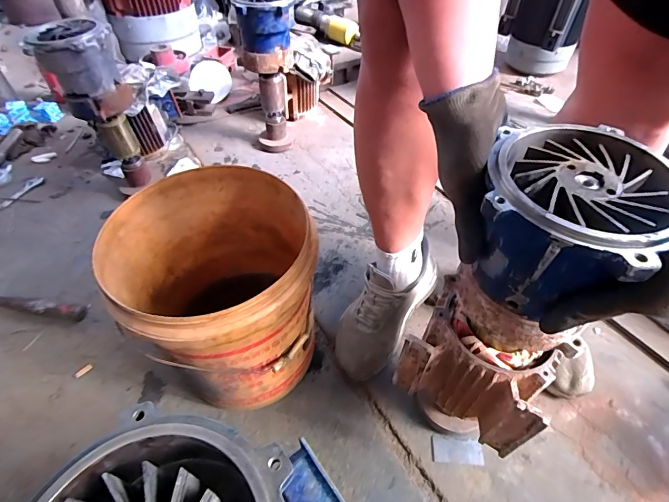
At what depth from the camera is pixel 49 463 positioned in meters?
0.652

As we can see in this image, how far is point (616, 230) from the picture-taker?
282 millimetres

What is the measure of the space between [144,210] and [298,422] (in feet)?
1.438

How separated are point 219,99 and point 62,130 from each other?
592 mm

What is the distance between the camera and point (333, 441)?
2.141 ft

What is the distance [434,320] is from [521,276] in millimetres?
177

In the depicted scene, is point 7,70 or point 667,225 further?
point 7,70

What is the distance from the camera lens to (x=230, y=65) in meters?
1.676

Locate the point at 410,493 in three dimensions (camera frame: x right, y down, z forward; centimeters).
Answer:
(11.8, 37.9, 60.3)

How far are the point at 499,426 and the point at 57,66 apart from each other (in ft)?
3.433

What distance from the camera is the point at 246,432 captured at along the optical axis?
26.20 inches

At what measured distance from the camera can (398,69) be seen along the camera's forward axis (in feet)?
1.318

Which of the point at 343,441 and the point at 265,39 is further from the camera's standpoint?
the point at 265,39

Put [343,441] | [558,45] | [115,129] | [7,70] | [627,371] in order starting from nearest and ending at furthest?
[343,441], [627,371], [115,129], [558,45], [7,70]

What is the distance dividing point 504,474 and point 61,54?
45.26 inches

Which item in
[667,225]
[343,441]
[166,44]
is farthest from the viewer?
[166,44]

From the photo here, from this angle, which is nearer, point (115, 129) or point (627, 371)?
point (627, 371)

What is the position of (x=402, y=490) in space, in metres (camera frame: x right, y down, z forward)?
(0.107, 0.375, 0.606)

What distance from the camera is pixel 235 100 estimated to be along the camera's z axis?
1513mm

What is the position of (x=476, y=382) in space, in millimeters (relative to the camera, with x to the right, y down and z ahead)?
(173, 160, 471)

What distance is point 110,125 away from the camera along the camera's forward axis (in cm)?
95.8

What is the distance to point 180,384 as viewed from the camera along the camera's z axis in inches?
28.62

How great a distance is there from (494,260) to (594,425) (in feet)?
1.734
